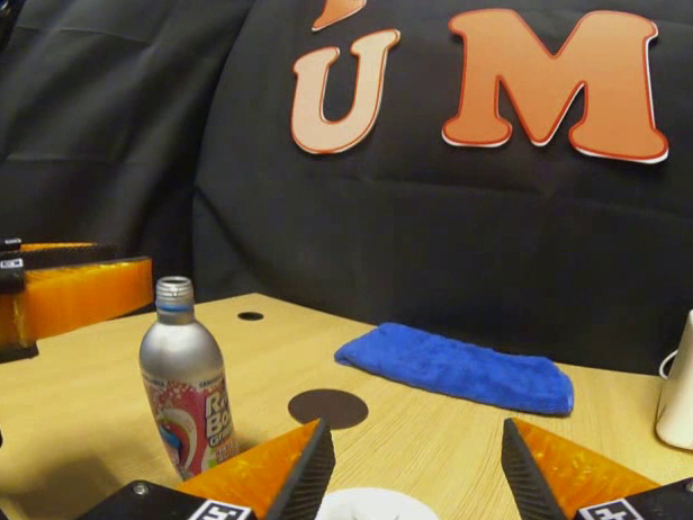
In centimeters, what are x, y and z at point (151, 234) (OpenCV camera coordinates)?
(-54.4, -8.0, 88.5)

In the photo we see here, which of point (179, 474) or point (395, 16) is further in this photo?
point (395, 16)

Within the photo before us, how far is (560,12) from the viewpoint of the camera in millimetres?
378

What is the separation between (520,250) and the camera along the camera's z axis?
0.514 m

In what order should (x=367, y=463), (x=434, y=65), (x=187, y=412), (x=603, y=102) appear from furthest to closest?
(x=434, y=65)
(x=603, y=102)
(x=367, y=463)
(x=187, y=412)

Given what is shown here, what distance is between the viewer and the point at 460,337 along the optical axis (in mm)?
604

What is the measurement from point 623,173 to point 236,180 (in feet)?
2.846

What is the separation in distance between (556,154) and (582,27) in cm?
26.7

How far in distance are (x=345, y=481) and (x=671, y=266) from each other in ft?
1.722

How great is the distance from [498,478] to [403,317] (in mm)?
429

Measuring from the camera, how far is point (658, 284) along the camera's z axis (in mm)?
375

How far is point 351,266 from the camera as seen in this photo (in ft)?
2.373

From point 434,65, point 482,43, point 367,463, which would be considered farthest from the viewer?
point 434,65

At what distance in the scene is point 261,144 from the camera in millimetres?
845

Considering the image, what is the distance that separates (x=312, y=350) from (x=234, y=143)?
670 millimetres

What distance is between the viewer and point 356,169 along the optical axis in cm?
68.4

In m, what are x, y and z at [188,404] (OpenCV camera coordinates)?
(-0.116, 0.111, 0.217)

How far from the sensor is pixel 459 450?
1.018 ft

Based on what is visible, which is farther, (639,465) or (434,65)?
(434,65)

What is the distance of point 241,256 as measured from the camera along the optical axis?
0.926 meters

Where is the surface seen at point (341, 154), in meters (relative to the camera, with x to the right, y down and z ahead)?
(-0.016, -0.241, 0.702)

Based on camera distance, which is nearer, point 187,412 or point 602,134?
point 187,412

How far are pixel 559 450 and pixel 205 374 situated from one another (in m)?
0.216
